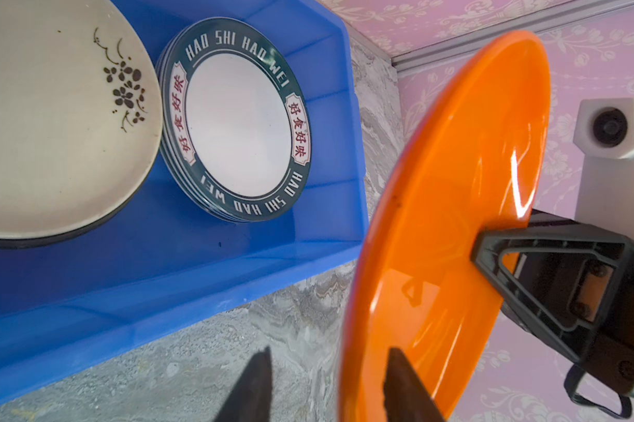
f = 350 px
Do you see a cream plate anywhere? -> yes
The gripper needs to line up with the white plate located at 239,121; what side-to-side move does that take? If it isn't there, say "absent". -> Best guess: 3.4 in to the left.
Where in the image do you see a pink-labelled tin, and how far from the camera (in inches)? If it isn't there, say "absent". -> absent
